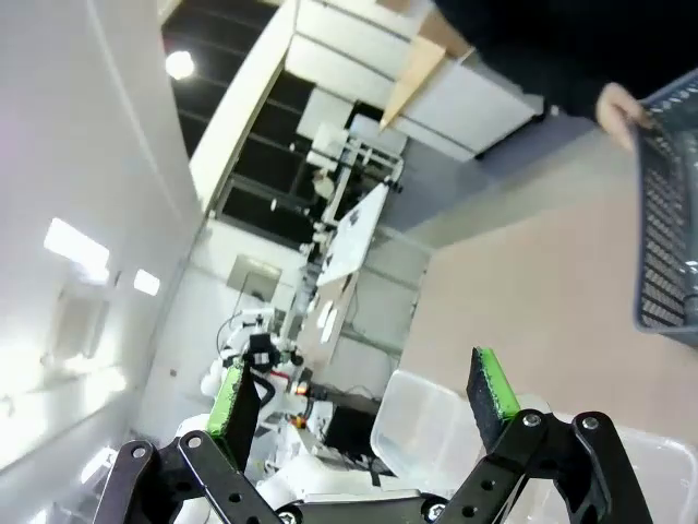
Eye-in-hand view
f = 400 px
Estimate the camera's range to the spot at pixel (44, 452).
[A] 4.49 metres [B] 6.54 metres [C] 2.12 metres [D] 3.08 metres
[C]
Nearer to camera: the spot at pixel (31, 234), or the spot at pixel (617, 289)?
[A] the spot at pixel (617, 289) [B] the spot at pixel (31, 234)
[A]
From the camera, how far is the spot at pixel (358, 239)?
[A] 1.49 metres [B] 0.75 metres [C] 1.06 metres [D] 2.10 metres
[D]
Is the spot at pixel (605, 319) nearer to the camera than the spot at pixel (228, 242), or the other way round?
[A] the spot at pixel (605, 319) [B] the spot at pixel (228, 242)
[A]
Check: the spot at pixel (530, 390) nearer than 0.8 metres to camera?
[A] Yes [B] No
[A]
